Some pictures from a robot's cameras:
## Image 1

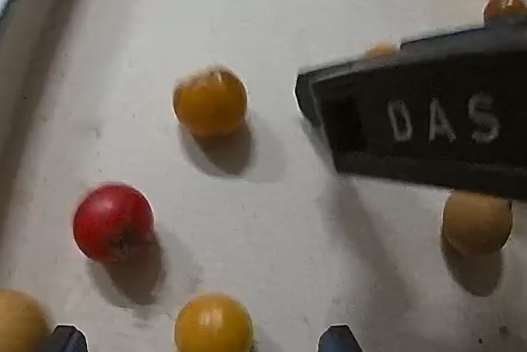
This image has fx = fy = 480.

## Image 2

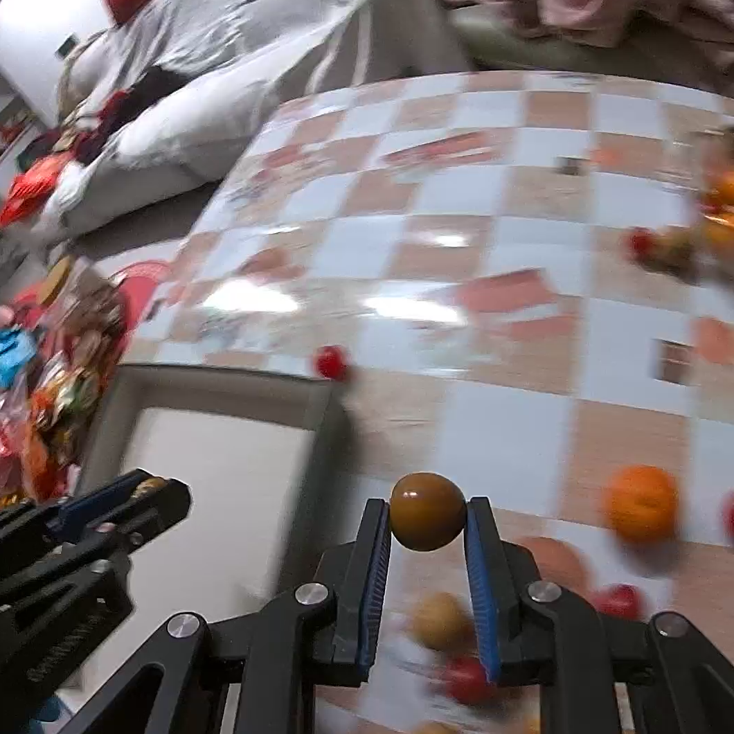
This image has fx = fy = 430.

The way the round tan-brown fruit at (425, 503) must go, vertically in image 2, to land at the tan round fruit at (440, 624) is down.
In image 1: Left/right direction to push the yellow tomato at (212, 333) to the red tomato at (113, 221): left.
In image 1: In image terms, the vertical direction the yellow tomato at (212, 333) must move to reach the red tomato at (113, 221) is up.
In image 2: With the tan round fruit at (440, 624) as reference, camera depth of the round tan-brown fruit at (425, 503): closer.
